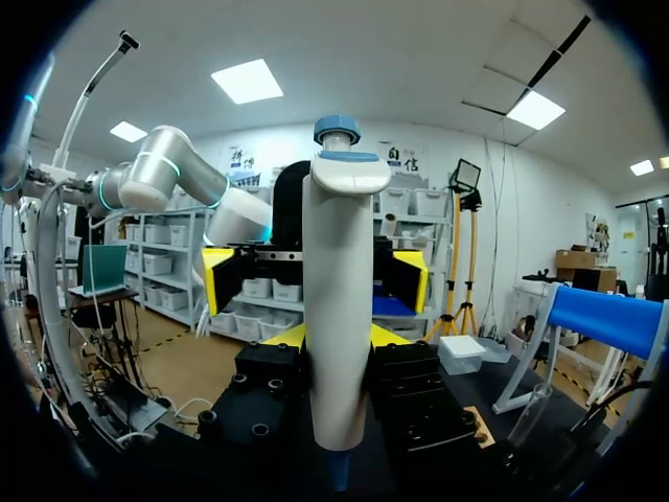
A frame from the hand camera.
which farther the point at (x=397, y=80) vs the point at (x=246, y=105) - The point at (x=246, y=105).
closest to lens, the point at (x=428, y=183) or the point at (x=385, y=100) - The point at (x=385, y=100).
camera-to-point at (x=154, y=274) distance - 2.14 m.
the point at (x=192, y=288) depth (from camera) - 2.05 m.
